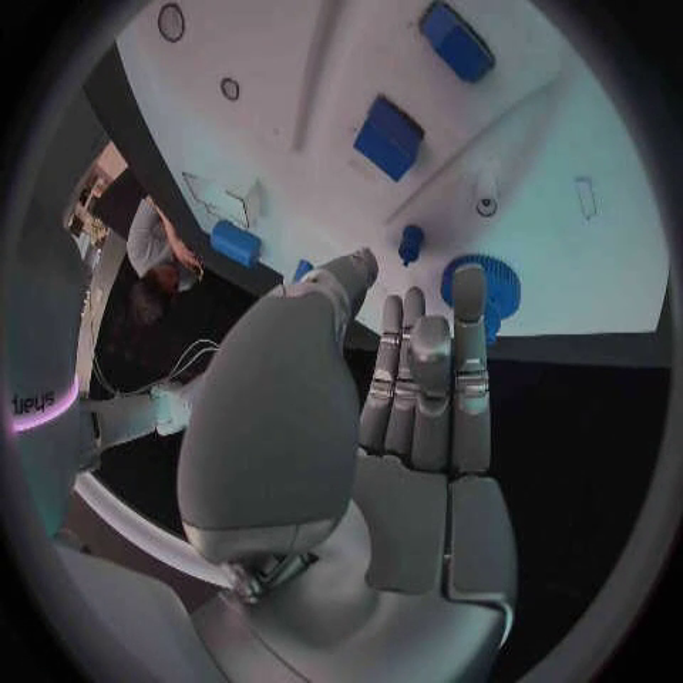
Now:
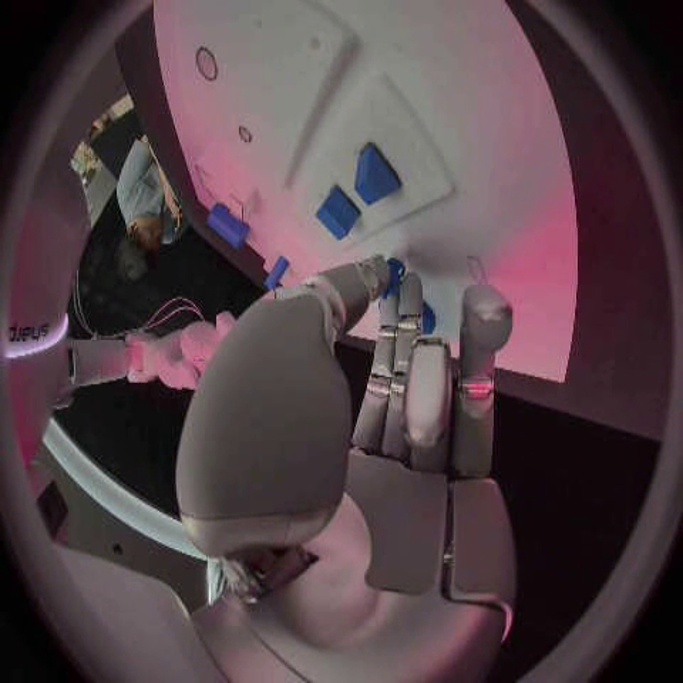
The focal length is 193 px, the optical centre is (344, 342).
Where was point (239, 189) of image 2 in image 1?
[236, 182]
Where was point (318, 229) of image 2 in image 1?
[349, 198]
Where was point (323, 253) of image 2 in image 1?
[358, 236]
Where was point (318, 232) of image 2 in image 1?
[349, 203]
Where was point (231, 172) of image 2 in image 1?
[223, 161]
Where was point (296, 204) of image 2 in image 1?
[314, 169]
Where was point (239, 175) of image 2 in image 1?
[234, 160]
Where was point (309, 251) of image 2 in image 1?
[338, 239]
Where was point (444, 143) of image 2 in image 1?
out of view
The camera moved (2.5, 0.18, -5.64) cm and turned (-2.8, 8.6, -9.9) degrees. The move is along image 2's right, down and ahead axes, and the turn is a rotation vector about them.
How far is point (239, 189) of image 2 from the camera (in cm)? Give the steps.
Same point in image 1: (236, 182)
Lens distortion: too large to triangulate
Depth ~ 16.0 cm
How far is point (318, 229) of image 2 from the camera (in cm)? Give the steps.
Same point in image 1: (349, 198)
Lens distortion: too large to triangulate
Depth ~ 17.0 cm
